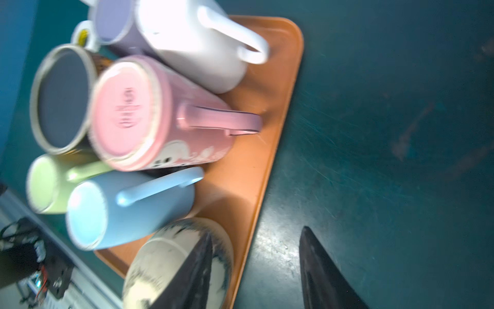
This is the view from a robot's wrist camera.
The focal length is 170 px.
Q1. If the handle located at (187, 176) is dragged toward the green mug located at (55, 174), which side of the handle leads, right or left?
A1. left

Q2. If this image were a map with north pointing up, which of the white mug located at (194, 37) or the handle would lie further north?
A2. the white mug

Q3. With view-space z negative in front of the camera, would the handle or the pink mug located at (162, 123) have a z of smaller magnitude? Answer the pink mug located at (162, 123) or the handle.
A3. the pink mug

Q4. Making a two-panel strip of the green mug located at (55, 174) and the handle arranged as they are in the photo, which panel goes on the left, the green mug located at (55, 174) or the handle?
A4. the green mug

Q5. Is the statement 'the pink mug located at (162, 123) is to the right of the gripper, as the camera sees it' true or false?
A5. false

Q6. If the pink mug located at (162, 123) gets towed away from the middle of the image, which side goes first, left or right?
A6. left

